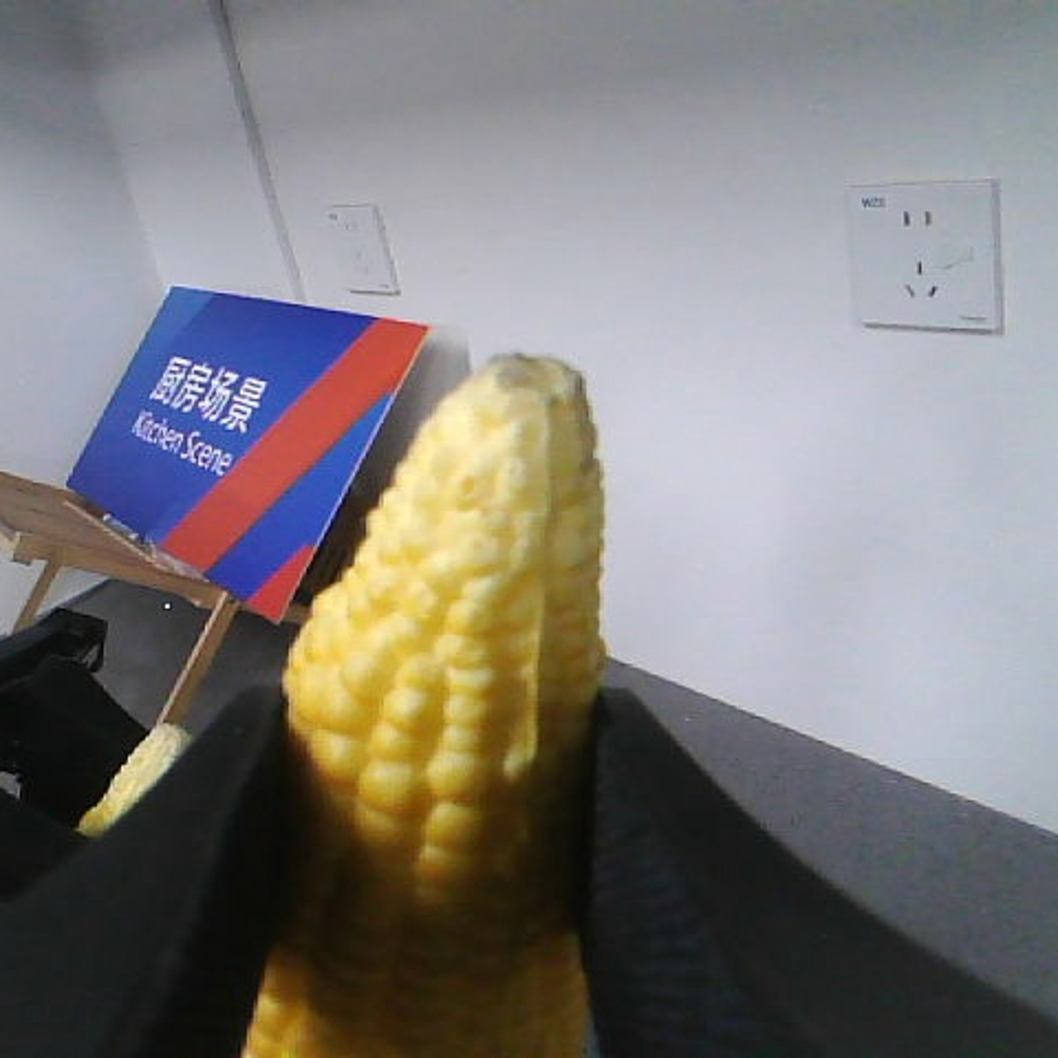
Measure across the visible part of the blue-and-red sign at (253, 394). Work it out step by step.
Real span ≈ 28.8 cm
Endpoints: (172, 553), (299, 306)
Apparent span = √((299 − 172)² + (553 − 306)²) = 278 px
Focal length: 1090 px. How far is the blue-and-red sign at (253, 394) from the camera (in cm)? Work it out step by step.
Depth = focal length × real span ÷ apparent span = 1090 × 28.8 ÷ 278 = 112.9 cm
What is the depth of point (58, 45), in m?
1.298
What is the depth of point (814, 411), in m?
0.741
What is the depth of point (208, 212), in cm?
125.7
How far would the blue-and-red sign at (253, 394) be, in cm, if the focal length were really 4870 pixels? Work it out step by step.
Depth = focal length × real span ÷ apparent span = 4870 × 28.8 ÷ 278 = 504.5 cm
